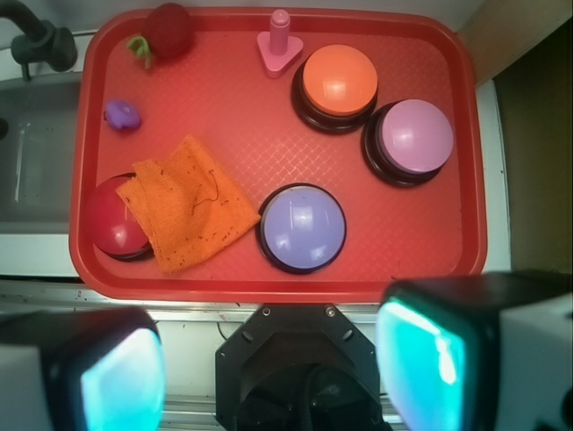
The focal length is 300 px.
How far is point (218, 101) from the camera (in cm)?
30.1
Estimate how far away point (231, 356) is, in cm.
27.3
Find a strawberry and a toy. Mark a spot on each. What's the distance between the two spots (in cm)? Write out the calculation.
Strawberry: at (168, 30), depth ≈ 27.6 cm
Toy: at (122, 113), depth ≈ 27.8 cm
Difference in the image plane ≈ 9.2 cm
Depth difference = 27.8 − 27.6 = 0.2 cm
Straight-line distance = √(difference in the image plane² + depth difference²) = √(9.2² + 0.2²) = 9.2 cm
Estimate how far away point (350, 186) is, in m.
0.295
